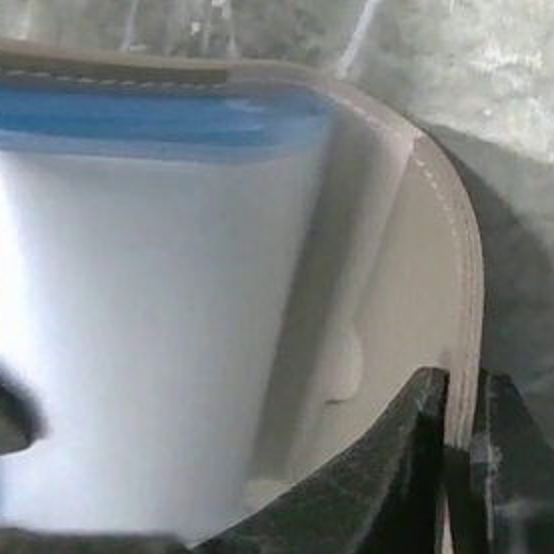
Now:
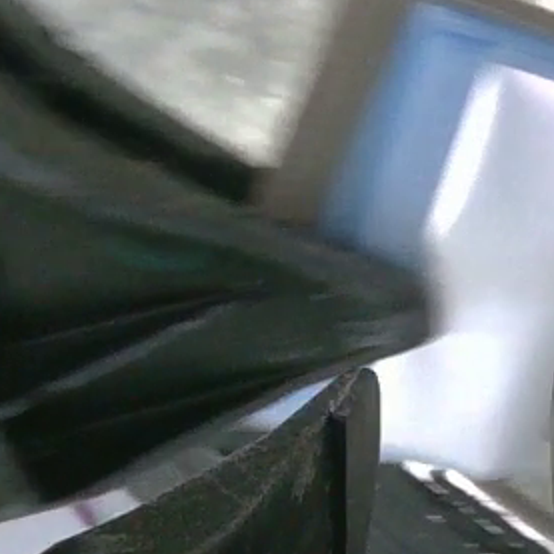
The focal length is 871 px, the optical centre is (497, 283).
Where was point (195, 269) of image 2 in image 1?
moved
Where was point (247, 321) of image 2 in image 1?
moved
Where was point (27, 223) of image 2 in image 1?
out of view
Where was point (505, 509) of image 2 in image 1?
hidden
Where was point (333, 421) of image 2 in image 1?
on the gripper
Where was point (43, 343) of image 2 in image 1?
moved
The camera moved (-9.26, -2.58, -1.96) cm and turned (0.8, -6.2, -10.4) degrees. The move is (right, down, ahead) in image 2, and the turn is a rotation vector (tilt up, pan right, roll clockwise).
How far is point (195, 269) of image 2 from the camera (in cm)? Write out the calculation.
Match in image 1: it moved, so can't triangulate
Depth ≈ 14.7 cm
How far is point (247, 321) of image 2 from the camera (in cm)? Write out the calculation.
Match in image 1: it moved, so can't triangulate
Depth ≈ 15.5 cm
